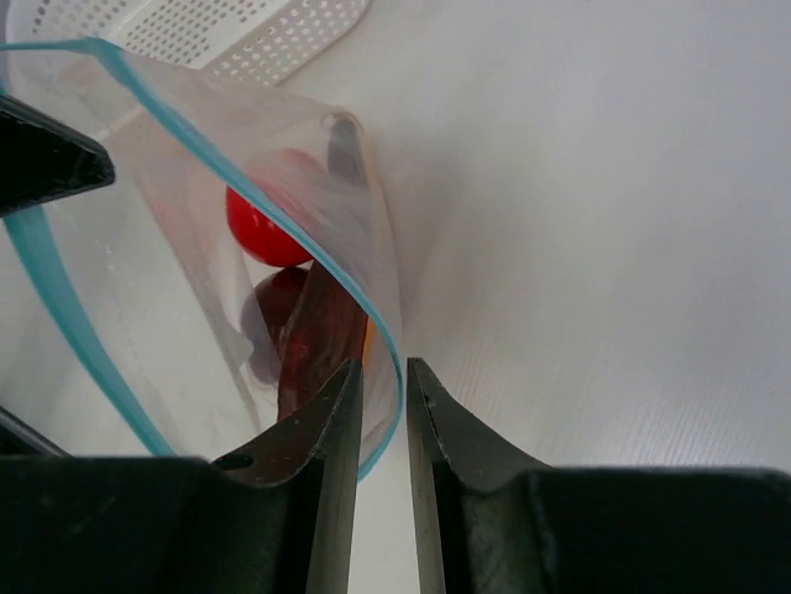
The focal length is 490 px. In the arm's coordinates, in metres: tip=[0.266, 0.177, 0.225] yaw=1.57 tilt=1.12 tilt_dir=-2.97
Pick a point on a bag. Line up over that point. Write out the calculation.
Bag: pixel (139, 269)
Going straight down, the gripper lands at: (482, 391)
Error right in the image ≈ -0.325 m
Error up in the image ≈ 0.117 m
Image right, in the arm's axes = (cos(yaw), sin(yaw)) = (cos(1.57), sin(1.57)) = (0.001, 1.000)
Image up, in the arm's axes = (-sin(yaw), cos(yaw)) = (-1.000, 0.001)
Move = error right · image right + error up · image up = -0.325 · (0.001, 1.000) + 0.117 · (-1.000, 0.001) = (-0.117, -0.325) m
Goal = tip + move = (0.266, 0.177) + (-0.117, -0.325) = (0.149, -0.148) m
Length of the move = √((-0.117)² + (-0.325)²) = 0.345 m
Lined up to begin with (within 0.02 m)? 0.345 ≥ 0.02, so no
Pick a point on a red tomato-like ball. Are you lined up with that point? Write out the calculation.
Red tomato-like ball: pixel (256, 234)
Going straight down, the gripper lands at: (482, 391)
Error right in the image ≈ -0.139 m
Error up in the image ≈ 0.103 m
Image right, in the arm's axes = (cos(yaw), sin(yaw)) = (cos(1.57), sin(1.57)) = (0.001, 1.000)
Image up, in the arm's axes = (-sin(yaw), cos(yaw)) = (-1.000, 0.001)
Move = error right · image right + error up · image up = -0.139 · (0.001, 1.000) + 0.103 · (-1.000, 0.001) = (-0.103, -0.139) m
Goal = tip + move = (0.266, 0.177) + (-0.103, -0.139) = (0.163, 0.038) m
Length of the move = √((-0.103)² + (-0.139)²) = 0.173 m
Lined up (within 0.02 m)? 0.173 ≥ 0.02, so no
